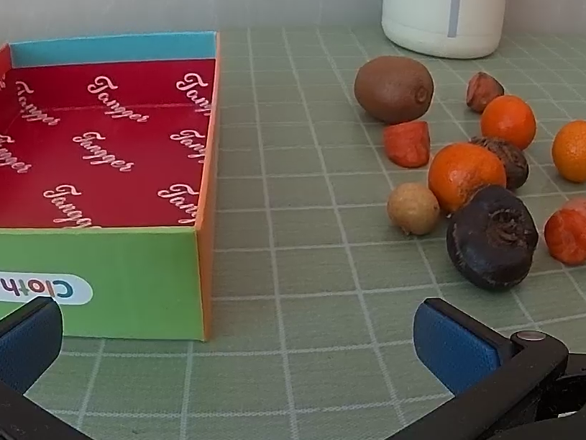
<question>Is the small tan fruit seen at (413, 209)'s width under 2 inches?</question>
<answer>Yep.</answer>
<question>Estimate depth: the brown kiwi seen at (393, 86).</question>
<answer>Approx. 34.3 centimetres.</answer>
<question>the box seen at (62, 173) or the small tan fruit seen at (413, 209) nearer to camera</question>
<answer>The small tan fruit.</answer>
